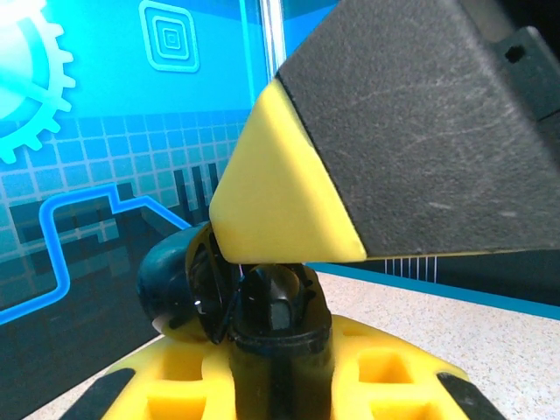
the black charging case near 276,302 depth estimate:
68 mm
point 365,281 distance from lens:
762 mm
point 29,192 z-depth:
468 mm
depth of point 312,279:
86 mm
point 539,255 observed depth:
606 mm
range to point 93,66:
524 mm
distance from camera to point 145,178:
603 mm
